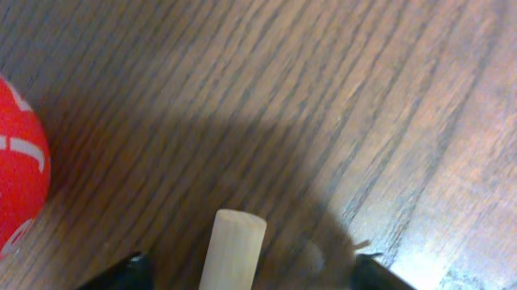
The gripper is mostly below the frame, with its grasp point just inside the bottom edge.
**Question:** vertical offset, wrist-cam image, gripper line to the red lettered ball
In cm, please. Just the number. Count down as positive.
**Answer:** -4.8

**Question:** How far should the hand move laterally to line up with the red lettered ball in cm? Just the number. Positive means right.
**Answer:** -5.3

